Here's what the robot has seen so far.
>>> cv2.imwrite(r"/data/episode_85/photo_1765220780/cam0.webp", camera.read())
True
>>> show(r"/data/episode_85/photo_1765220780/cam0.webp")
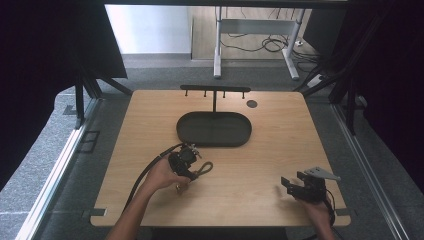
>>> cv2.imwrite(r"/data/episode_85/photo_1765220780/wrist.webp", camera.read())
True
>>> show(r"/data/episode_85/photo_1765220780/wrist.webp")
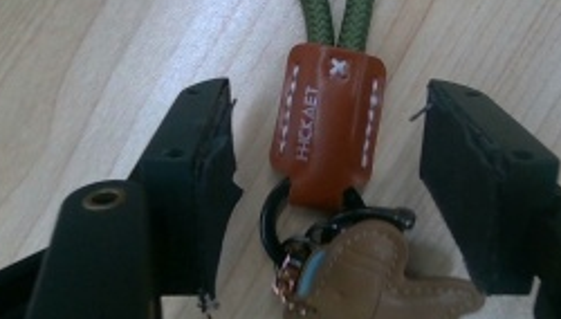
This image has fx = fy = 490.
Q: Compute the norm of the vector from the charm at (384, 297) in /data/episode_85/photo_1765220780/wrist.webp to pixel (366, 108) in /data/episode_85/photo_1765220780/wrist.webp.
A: 46 mm
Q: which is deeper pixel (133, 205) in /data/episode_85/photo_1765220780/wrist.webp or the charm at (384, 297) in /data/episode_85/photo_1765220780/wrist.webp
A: The charm at (384, 297) in /data/episode_85/photo_1765220780/wrist.webp
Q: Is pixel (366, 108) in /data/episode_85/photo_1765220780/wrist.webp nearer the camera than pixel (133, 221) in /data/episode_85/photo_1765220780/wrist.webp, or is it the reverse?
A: Pixel (133, 221) in /data/episode_85/photo_1765220780/wrist.webp
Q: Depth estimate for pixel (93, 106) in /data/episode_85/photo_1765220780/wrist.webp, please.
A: 132 mm
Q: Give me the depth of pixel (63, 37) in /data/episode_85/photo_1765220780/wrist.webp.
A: 130 mm
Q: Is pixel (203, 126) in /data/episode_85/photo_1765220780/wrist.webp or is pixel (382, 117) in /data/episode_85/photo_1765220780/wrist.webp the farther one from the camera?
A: Pixel (382, 117) in /data/episode_85/photo_1765220780/wrist.webp
